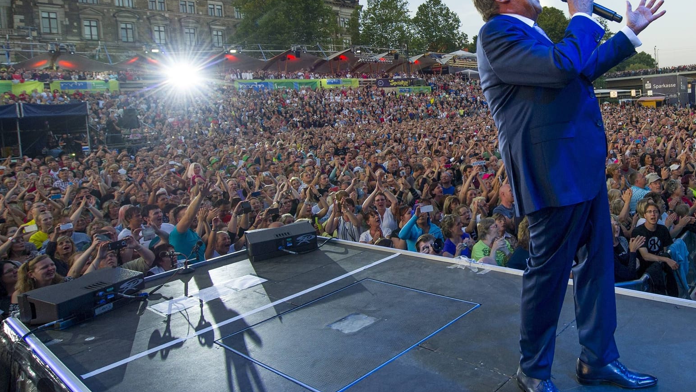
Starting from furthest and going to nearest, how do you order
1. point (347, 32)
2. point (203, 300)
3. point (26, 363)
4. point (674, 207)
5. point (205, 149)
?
point (347, 32)
point (205, 149)
point (674, 207)
point (203, 300)
point (26, 363)

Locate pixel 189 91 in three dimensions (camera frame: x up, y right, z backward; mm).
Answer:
(5695, -8614, -27187)

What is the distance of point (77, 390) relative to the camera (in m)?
2.11

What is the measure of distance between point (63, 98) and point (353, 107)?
47.2 ft

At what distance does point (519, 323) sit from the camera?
2422 millimetres

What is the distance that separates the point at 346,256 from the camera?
13.0ft

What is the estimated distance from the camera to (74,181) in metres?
10.1

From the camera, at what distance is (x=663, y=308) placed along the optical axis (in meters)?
2.51

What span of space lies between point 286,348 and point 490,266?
152 cm

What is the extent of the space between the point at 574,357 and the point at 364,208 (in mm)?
4641

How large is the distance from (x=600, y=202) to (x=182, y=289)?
2.72 m

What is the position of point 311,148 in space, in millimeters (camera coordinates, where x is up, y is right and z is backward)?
(1447, -1117, -15333)

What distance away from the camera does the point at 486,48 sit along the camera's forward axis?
1.83 metres

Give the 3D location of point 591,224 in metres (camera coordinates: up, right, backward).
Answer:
(-0.11, 0.96, -1.94)

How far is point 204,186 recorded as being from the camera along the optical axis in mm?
7239

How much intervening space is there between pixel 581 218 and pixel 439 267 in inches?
65.0

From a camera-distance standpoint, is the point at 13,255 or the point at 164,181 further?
the point at 164,181

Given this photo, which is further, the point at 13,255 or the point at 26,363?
the point at 13,255

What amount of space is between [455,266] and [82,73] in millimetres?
29008

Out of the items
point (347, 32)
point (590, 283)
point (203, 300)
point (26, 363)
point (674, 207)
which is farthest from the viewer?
point (347, 32)

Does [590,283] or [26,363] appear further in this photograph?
[26,363]

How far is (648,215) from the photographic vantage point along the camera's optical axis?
16.4 feet

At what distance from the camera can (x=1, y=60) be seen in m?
43.3
